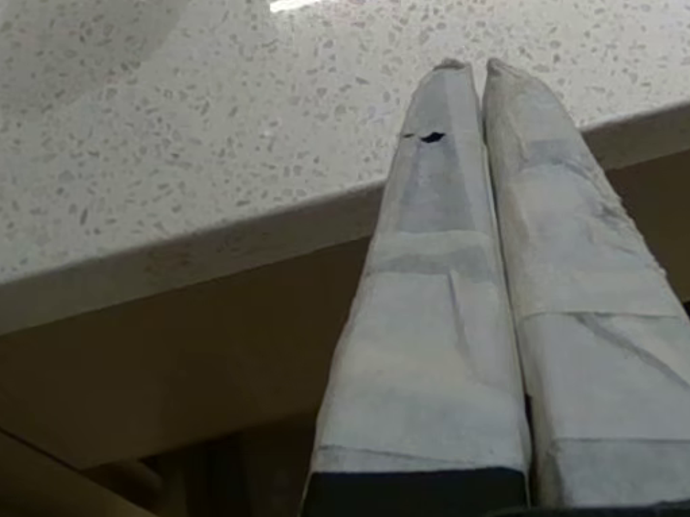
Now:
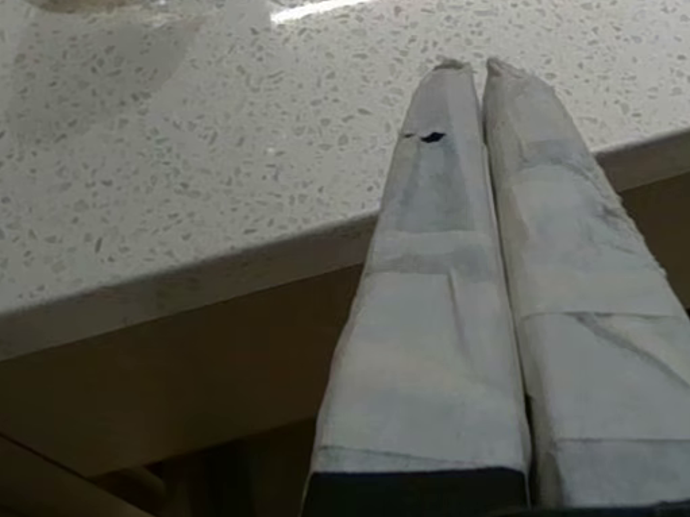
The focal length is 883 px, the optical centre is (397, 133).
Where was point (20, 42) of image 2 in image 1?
[6, 11]
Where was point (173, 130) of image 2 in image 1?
[164, 99]
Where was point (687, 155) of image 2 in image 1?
out of view
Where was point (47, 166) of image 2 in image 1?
[33, 137]
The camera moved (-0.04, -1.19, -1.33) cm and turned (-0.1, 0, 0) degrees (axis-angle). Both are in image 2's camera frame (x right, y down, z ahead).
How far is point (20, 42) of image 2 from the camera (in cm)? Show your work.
Match in image 1: (6, 11)
Lens distortion: small
With the camera's turn undone = (6, 11) rotated by (0.1, 0, 0) degrees = (6, 9)
Parallax in y = 9 - 42 = -33 px
Pixels from centre = 9 - 133 = -124 px
Depth = (focal length × move down - pixels from centre × move ahead) / parallax = (883 × (-1.19) - (-124) × (-1.33)) / (-33) = (-1050.77 - 164.92) / (-33) = -1215.69 / (-33) = 36.8 cm
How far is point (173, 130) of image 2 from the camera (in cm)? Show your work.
Match in image 1: (164, 99)
Lens distortion: small
With the camera's turn undone = (164, 99) rotated by (0.1, 0, 0) degrees = (164, 97)
Parallax in y = 97 - 130 = -33 px
Pixels from centre = 97 - 133 = -36 px
Depth = (focal length × move down - pixels from centre × move ahead) / parallax = (883 × (-1.19) - (-36) × (-1.33)) / (-33) = (-1050.77 - 47.88) / (-33) = -1098.65 / (-33) = 33.3 cm
